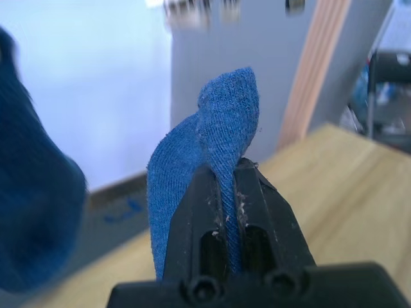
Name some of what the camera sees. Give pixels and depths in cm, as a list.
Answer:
- blue sock [222, 121]: 9.5 cm

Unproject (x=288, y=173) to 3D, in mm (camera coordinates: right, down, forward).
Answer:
(115, 27, 353)

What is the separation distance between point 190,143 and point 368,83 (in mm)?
1106

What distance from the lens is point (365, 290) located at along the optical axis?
45 mm

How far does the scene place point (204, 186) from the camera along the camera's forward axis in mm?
79

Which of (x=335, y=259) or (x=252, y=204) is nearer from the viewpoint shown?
(x=252, y=204)

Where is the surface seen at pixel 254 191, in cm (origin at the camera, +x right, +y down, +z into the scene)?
(1.4, 1.1, 7.4)

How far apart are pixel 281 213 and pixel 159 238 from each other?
2.28 inches

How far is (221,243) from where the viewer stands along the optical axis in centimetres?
6.4

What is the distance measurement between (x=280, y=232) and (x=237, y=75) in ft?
0.21

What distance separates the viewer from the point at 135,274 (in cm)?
21.9

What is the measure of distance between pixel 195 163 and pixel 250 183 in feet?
0.12

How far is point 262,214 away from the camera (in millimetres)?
67

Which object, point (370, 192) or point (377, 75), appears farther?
point (377, 75)

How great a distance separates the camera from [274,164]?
368mm

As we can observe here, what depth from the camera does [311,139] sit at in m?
0.45

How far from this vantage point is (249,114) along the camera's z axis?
0.10 meters

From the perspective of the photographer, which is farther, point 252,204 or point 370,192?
point 370,192
